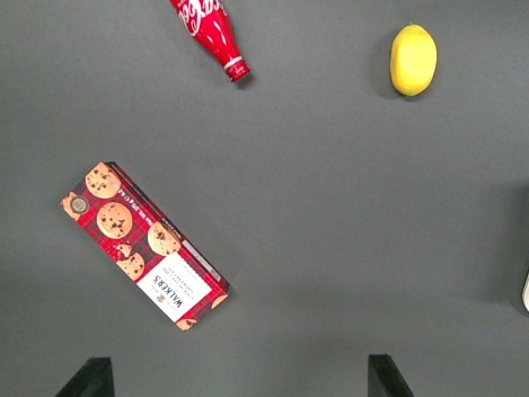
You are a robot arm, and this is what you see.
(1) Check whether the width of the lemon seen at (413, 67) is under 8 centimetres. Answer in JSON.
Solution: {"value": true}
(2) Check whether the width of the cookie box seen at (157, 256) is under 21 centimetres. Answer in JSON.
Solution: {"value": true}
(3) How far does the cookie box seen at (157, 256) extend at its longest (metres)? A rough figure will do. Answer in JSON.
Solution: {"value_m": 0.23}
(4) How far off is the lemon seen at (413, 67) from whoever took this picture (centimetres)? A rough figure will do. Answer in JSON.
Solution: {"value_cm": 51}
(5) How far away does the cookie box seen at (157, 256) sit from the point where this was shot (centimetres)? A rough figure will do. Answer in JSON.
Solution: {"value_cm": 54}
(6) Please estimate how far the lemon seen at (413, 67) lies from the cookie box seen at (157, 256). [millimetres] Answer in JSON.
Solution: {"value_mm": 381}
